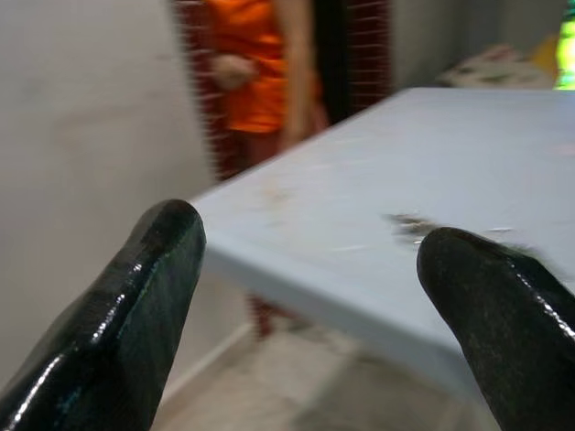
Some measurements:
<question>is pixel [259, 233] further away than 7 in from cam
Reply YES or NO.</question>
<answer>YES</answer>
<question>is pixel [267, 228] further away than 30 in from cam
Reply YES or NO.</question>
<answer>NO</answer>
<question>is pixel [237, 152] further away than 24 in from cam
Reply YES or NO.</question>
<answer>YES</answer>
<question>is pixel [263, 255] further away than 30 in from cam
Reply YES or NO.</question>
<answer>NO</answer>
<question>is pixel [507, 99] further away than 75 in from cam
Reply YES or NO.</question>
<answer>NO</answer>
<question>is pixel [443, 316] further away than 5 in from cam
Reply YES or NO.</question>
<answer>NO</answer>
